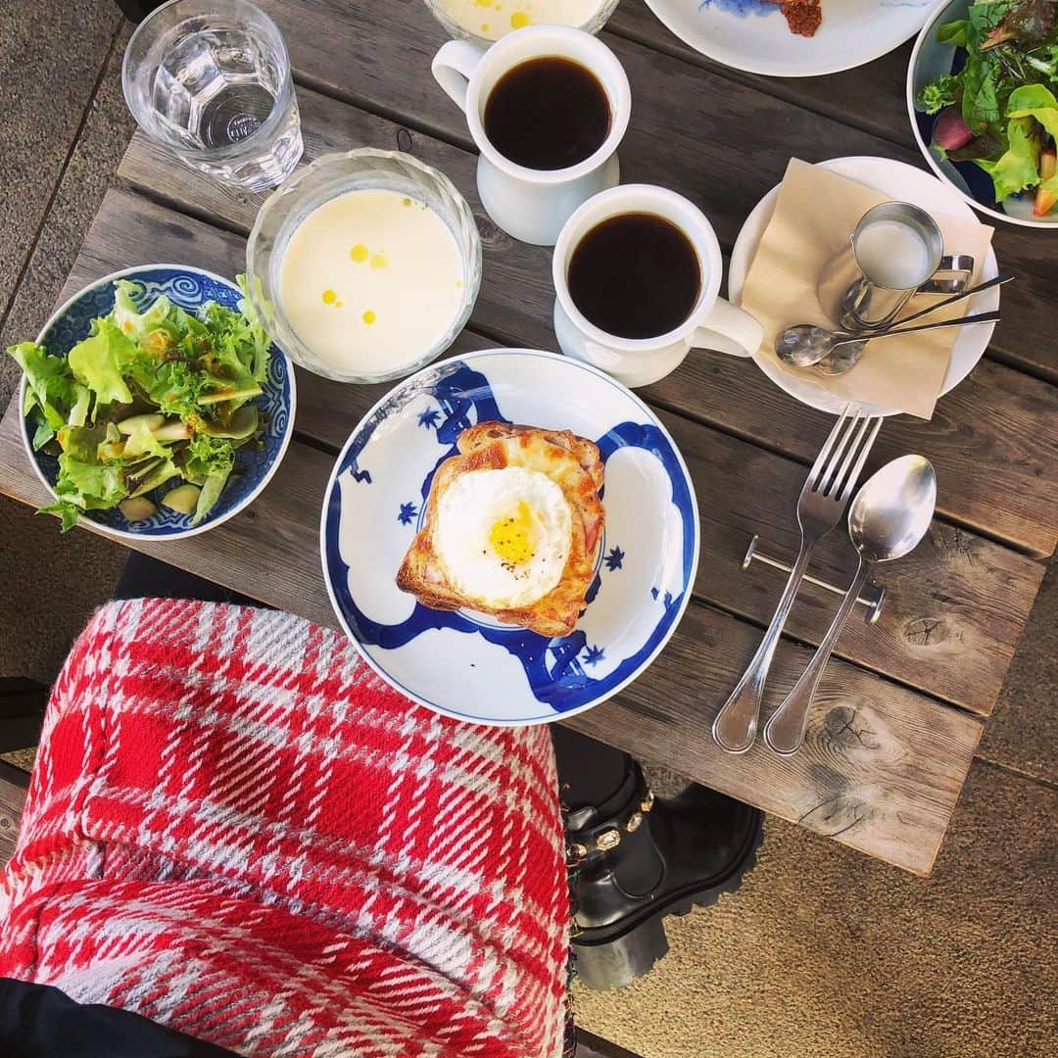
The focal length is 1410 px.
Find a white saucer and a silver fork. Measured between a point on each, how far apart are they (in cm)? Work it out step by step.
White saucer: at (906, 193), depth ≈ 75.1 cm
Silver fork: at (811, 525), depth ≈ 76.7 cm
Difference in the image plane ≈ 18.3 cm
Depth difference = 76.7 - 75.1 = 1.6 cm
Total distance = √(difference in the image plane² + depth difference²) = √(18.3² + 1.6²) = 18.4 cm
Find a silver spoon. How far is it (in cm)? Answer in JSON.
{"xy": [874, 541], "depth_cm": 76.0}
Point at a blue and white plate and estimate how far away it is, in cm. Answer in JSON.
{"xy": [472, 638], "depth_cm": 76.7}
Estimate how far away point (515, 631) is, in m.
0.77
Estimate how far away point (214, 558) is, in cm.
78.4
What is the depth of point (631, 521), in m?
0.76
